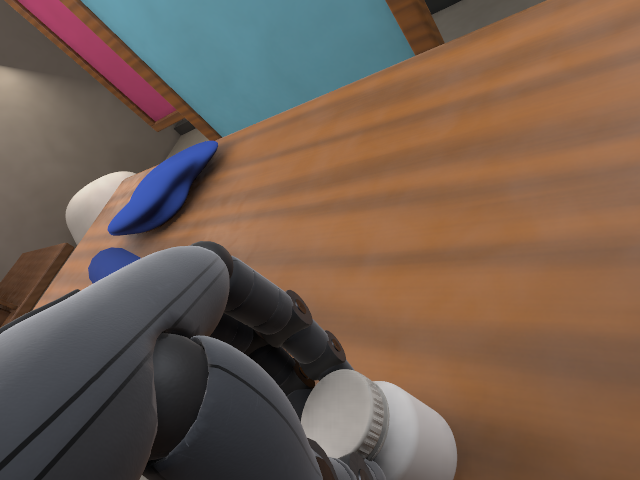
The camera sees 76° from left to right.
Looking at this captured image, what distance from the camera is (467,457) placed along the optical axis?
0.645ft

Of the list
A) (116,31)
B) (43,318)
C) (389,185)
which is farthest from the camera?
(116,31)

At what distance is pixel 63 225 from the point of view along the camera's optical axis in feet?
9.915

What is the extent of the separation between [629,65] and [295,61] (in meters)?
1.410

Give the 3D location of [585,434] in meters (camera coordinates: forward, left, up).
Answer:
(0.175, -0.113, -0.083)

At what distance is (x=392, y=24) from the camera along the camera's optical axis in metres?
1.298

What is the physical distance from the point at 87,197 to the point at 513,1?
2.591 metres

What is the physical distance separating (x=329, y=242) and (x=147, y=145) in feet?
11.959

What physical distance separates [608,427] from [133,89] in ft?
8.891

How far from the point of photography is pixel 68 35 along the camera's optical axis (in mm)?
2190

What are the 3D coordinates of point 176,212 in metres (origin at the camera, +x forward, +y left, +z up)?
(0.584, 0.204, 0.039)

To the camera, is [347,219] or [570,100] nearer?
[570,100]

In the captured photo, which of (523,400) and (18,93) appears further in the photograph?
(18,93)

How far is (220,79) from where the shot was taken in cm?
173.0

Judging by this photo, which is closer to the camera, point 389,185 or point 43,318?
point 43,318

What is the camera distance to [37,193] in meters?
2.917

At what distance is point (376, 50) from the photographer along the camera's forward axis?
1.392m

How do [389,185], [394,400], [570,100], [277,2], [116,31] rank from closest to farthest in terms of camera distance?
[394,400] → [570,100] → [389,185] → [277,2] → [116,31]

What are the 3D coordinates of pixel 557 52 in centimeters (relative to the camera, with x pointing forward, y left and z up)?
(31.6, -18.2, 14.4)

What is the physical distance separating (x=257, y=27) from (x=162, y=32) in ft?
1.405

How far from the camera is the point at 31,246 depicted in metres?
2.861

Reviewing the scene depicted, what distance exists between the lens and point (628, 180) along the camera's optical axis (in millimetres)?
226

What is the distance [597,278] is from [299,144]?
0.353 metres
